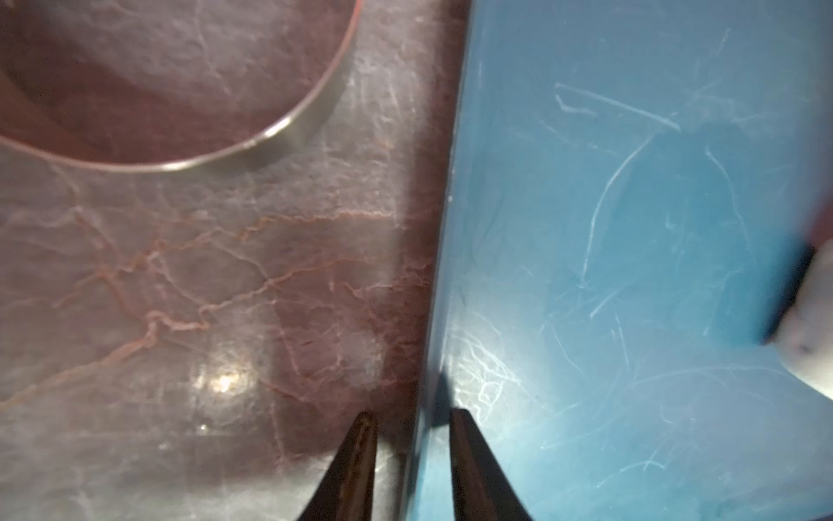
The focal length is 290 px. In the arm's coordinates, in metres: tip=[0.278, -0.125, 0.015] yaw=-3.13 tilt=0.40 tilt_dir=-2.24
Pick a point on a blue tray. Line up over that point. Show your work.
Blue tray: pixel (640, 178)
Going straight down, the gripper lands at: (410, 414)
Gap right in the image: about 0.080 m
Gap up in the image: about 0.074 m
Image right, in the arm's axes = (cos(yaw), sin(yaw)) = (cos(-3.13), sin(-3.13)) = (-1.000, -0.012)
Image up, in the arm's axes = (-sin(yaw), cos(yaw)) = (0.012, -1.000)
Move = gap right * image right + gap up * image up = 0.080 * (-1.000, -0.012) + 0.074 * (0.012, -1.000) = (-0.079, -0.075) m
New position = tip + move = (0.278, -0.125) + (-0.079, -0.075) = (0.199, -0.200) m
Distance to move = sqrt((-0.079)^2 + (-0.075)^2) = 0.109 m
Lined up already (within 0.02 m)? 0.109 >= 0.02, so no
